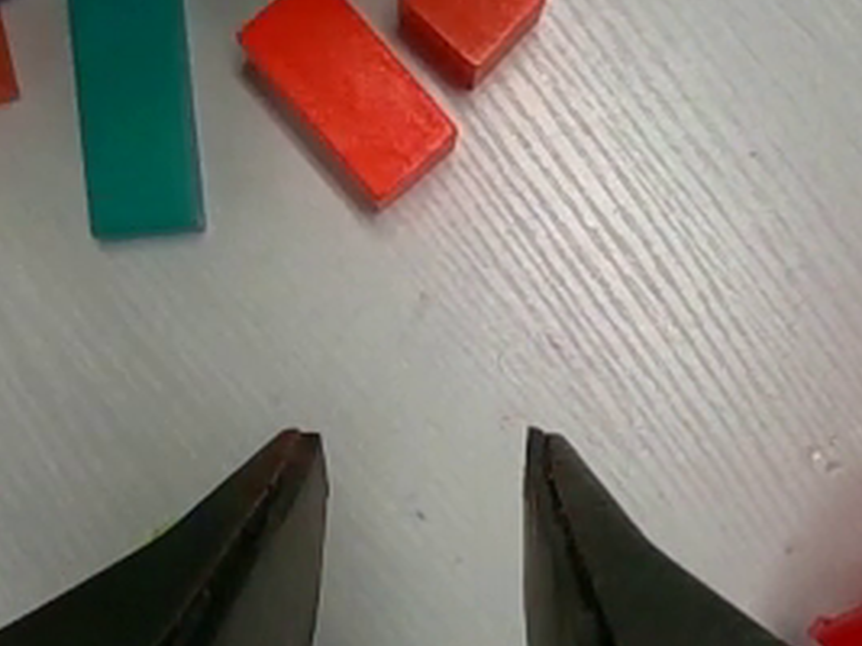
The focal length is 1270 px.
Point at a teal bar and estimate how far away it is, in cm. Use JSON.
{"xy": [133, 85], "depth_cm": 29.5}
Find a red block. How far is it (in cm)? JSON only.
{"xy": [314, 46], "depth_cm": 28.5}
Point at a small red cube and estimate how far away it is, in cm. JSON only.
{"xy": [469, 4], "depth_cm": 28.6}
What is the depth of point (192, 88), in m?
0.31
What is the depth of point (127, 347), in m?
0.30
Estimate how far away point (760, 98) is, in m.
0.31
